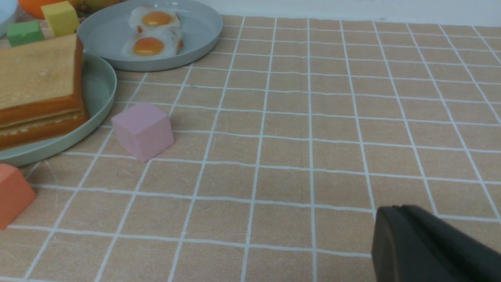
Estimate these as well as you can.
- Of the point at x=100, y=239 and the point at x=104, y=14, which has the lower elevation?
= point at x=100, y=239
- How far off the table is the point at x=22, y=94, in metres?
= 0.045
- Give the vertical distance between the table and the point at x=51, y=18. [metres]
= 0.031
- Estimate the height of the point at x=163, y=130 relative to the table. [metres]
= 0.023
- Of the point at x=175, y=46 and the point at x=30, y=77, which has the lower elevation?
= point at x=175, y=46
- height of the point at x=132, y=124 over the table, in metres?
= 0.034
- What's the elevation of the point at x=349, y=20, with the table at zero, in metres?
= 0.000
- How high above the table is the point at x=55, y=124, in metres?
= 0.018
